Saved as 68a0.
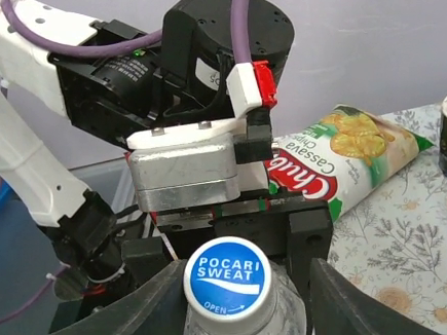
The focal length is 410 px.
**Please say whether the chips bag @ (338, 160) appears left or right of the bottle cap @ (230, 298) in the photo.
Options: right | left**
right

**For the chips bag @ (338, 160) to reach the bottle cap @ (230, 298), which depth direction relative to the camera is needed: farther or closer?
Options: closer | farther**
closer

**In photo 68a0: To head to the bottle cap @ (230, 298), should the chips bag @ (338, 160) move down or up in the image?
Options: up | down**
down

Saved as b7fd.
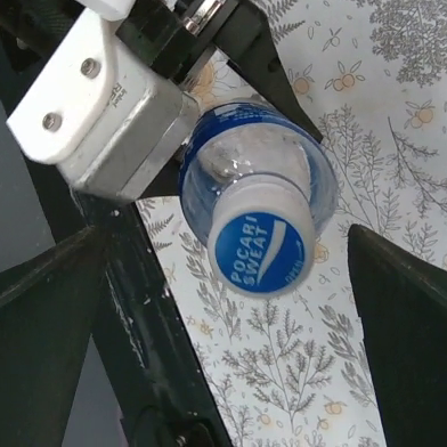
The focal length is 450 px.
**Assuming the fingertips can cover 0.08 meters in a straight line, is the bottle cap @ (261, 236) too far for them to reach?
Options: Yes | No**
No

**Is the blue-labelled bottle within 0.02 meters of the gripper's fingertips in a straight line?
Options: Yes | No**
No

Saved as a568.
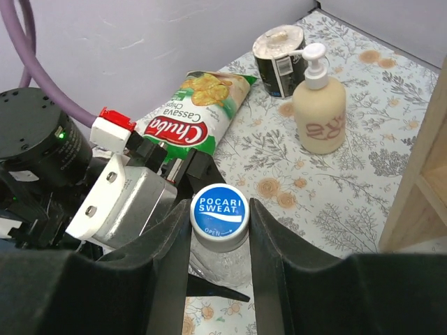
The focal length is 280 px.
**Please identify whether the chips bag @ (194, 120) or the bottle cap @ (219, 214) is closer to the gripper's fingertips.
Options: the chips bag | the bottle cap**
the bottle cap

